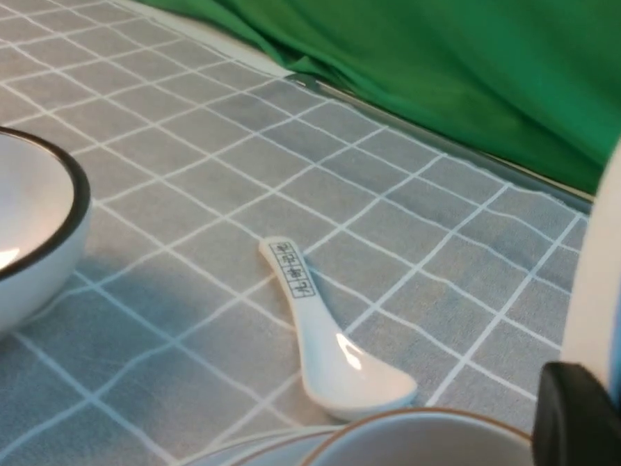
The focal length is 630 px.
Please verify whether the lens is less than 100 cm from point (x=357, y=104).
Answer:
yes
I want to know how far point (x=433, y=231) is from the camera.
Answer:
33.6 cm
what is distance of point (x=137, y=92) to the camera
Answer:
42.4 cm
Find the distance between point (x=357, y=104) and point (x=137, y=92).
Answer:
14.6 cm
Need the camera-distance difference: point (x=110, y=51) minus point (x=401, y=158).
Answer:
7.4 cm
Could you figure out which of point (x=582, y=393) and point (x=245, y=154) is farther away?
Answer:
point (x=245, y=154)
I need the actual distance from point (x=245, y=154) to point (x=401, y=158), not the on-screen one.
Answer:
9.7 cm
